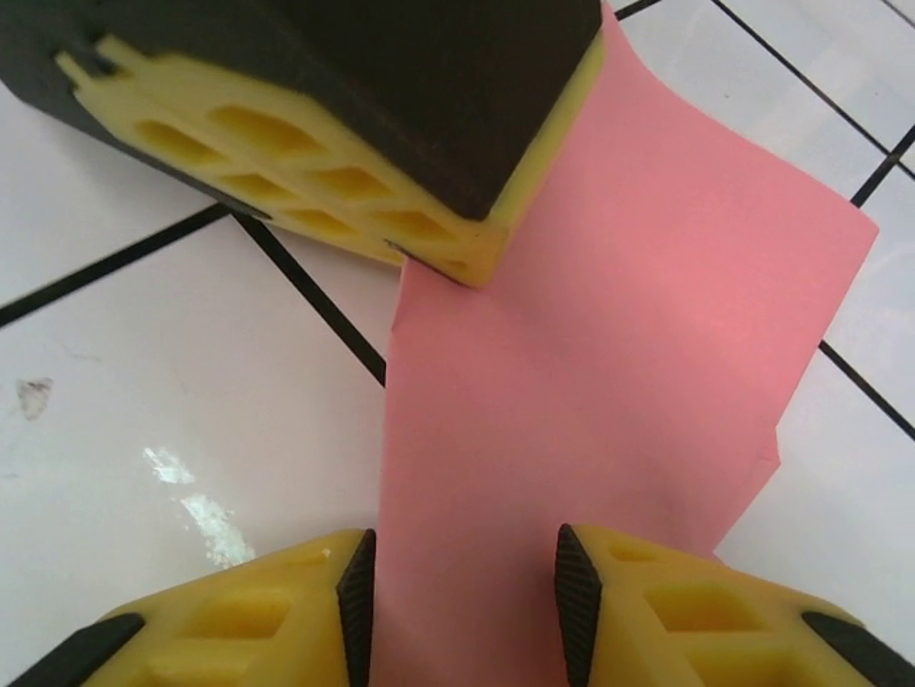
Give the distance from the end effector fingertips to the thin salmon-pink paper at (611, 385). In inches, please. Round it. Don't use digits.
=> two inches
